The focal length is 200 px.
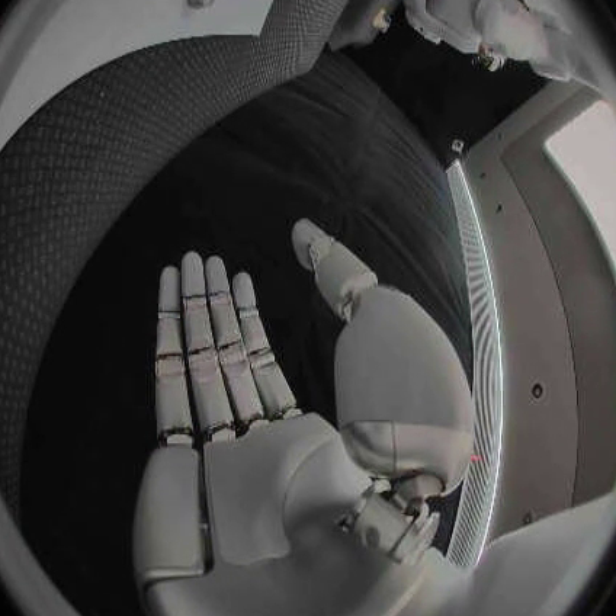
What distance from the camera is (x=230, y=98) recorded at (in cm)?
24.3

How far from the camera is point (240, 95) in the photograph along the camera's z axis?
0.866ft

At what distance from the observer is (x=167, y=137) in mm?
173

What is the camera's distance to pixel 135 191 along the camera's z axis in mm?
168

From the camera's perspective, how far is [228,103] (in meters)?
0.252

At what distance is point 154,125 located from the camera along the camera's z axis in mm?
142

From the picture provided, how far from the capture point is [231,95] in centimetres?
24.2
